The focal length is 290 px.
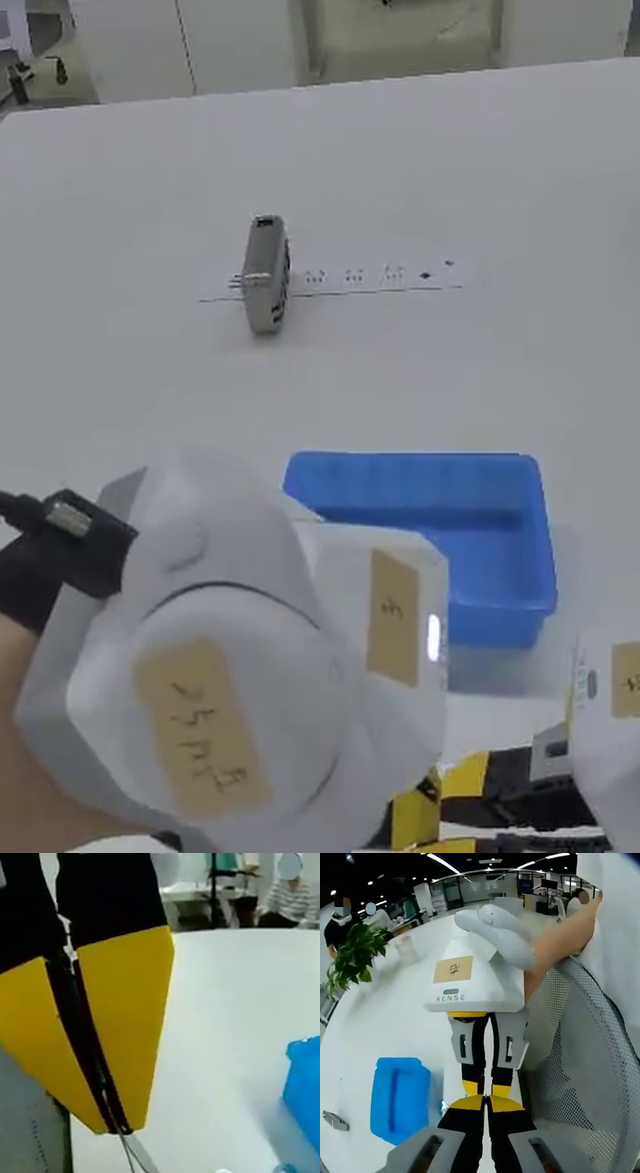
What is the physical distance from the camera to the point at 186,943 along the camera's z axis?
0.629 m

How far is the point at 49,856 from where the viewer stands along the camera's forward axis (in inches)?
135.16

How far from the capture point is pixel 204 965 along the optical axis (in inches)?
19.60

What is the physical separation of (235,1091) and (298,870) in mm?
2172

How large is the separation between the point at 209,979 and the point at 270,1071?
0.722 ft

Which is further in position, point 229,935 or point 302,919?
point 302,919

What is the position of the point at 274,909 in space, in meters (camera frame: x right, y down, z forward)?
(0.907, -0.849, 2.044)

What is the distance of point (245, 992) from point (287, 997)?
0.204 feet

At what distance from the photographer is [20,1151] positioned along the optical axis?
0.157m

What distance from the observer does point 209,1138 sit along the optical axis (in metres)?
0.189

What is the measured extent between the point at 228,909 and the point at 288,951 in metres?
1.817

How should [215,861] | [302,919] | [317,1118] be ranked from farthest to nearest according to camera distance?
[302,919] → [215,861] → [317,1118]

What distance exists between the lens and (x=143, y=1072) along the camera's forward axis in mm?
61

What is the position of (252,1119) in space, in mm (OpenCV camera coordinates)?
(72, 81, 201)

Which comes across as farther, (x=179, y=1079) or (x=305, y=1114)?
(x=179, y=1079)

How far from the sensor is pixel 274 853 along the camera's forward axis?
12.154 feet

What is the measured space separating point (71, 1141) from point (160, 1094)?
84 millimetres

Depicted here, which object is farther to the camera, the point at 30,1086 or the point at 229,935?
the point at 229,935

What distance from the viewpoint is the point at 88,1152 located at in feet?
0.598

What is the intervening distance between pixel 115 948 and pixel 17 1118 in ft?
0.561

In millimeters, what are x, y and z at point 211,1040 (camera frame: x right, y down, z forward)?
(55, 29, 297)

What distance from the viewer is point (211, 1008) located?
0.358m

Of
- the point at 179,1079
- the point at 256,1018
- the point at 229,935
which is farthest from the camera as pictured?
the point at 229,935
